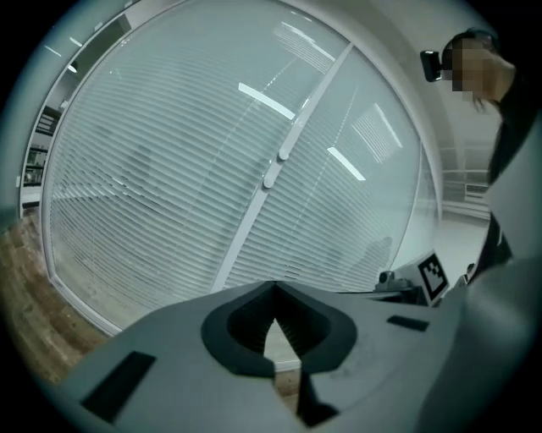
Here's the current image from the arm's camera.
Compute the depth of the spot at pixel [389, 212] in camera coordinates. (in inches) Approximately 25.4 inches.
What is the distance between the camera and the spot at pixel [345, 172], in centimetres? Approximately 49.2 centimetres.
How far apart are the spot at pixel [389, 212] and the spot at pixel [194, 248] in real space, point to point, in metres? Approximately 1.047 metres.
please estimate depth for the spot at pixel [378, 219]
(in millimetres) Approximately 610 millimetres.
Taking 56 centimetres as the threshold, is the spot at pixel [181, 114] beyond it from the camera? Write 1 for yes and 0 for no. 0
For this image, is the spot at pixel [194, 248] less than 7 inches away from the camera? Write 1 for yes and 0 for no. 0
